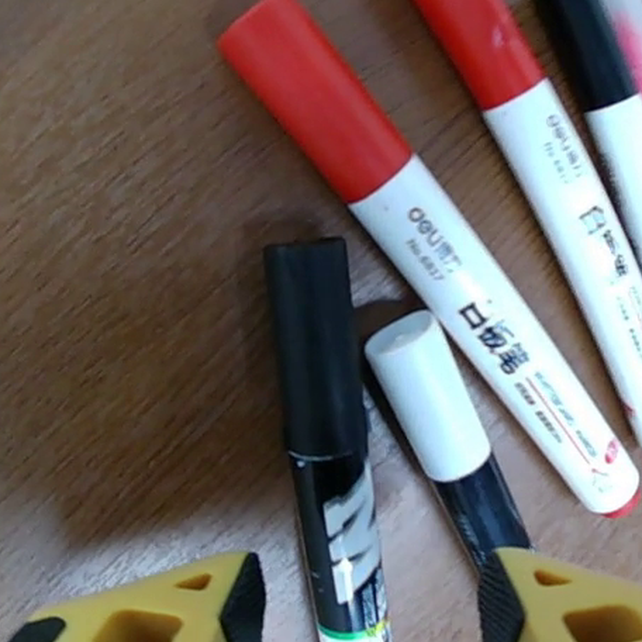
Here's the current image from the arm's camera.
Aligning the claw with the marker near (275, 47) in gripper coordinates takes 0.019m left and 0.076m up.
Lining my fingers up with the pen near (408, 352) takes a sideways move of 0.003m right.
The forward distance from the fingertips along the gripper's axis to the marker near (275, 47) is 0.040m.
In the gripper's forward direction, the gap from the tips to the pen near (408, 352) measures 0.031m.
